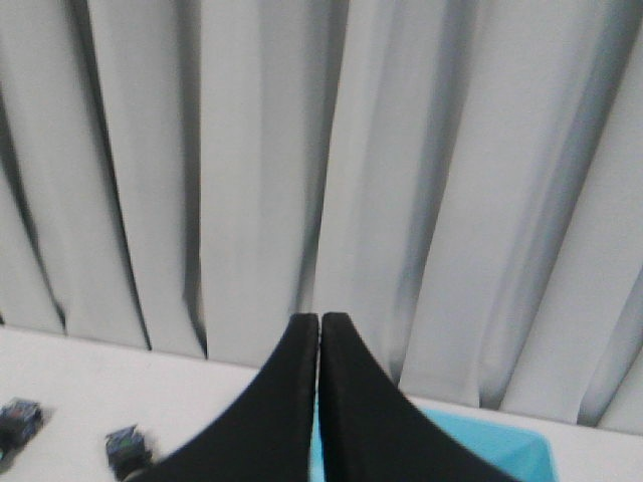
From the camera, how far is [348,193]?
0.475 metres

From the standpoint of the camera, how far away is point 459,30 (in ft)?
1.356

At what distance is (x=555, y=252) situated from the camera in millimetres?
498

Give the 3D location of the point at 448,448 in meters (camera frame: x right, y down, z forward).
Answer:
(0.016, 0.028, 0.063)

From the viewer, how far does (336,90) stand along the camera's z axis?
46.0cm

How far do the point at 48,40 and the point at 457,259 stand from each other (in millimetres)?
441

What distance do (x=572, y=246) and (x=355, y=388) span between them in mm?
462

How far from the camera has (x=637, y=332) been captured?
1.726ft

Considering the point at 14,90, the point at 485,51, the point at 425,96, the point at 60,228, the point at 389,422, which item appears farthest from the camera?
the point at 60,228

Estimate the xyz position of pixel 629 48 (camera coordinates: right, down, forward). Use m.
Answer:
(0.259, -0.151, 0.415)

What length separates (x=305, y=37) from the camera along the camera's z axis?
1.406 feet

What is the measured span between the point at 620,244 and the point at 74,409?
60.2 centimetres

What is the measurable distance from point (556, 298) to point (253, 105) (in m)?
0.355

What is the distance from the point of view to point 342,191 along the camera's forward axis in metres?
0.477

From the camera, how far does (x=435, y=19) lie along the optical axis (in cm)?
40.8

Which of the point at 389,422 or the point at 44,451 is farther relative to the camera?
the point at 44,451

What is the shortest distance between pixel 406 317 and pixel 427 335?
3.2cm

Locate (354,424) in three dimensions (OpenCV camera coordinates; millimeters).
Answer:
(5, 27, 68)

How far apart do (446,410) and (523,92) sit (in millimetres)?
386

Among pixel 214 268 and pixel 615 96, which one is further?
pixel 214 268

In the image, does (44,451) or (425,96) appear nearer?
(425,96)

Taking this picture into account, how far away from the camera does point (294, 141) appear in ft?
1.556

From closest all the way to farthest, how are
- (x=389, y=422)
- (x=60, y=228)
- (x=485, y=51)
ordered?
(x=389, y=422)
(x=485, y=51)
(x=60, y=228)
